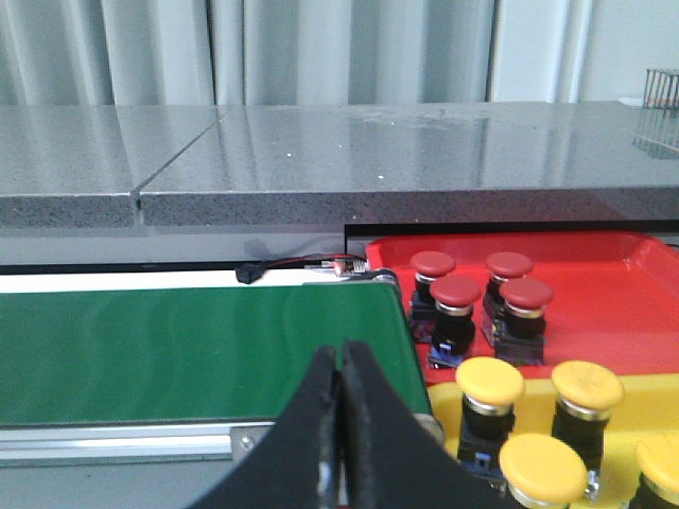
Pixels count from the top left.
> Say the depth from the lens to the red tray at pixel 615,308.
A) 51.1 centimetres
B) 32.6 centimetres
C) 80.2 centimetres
A
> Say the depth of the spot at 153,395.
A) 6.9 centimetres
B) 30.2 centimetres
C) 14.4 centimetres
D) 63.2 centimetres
B
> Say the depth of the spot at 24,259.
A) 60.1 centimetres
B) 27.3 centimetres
A
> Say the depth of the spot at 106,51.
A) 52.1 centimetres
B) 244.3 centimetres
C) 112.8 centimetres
C
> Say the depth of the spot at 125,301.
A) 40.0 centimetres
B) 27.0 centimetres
A
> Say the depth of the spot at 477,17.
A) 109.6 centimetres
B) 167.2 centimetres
A
